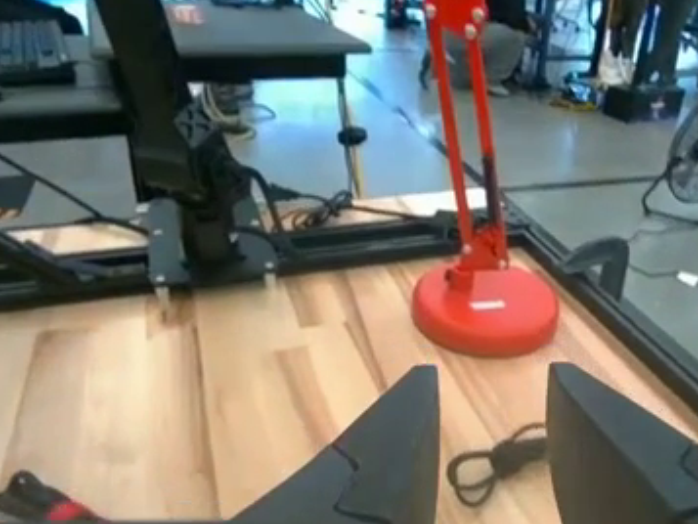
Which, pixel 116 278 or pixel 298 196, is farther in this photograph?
pixel 298 196

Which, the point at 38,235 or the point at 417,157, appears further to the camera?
the point at 417,157

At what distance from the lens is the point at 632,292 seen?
231.7cm

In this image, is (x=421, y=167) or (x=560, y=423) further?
(x=421, y=167)

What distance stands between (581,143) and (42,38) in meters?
3.35

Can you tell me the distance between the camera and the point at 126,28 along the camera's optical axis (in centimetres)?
53.6

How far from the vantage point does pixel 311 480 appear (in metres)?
0.07

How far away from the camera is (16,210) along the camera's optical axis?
9.115ft

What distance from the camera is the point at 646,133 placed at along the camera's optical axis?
161.46 inches

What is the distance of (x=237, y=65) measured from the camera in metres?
1.12

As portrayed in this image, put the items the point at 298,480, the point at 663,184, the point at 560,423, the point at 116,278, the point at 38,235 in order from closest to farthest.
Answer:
the point at 298,480 → the point at 560,423 → the point at 116,278 → the point at 38,235 → the point at 663,184

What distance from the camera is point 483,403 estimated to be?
0.52 metres

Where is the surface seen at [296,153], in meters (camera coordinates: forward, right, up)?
(3.687, -0.282, 0.612)

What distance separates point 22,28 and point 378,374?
1253mm

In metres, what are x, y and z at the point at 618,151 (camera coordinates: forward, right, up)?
(3.816, 1.704, 0.699)

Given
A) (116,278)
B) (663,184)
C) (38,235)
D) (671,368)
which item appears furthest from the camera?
(663,184)

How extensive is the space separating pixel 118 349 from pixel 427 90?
4.52m

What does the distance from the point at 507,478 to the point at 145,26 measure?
44.9 cm

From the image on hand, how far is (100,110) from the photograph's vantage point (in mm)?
1076

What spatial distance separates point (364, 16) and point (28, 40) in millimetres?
4514

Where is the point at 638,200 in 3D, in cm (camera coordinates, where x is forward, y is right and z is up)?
(312.5, 150.6, 32.2)

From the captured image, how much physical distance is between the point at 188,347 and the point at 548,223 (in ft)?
8.28

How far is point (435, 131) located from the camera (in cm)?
404.7
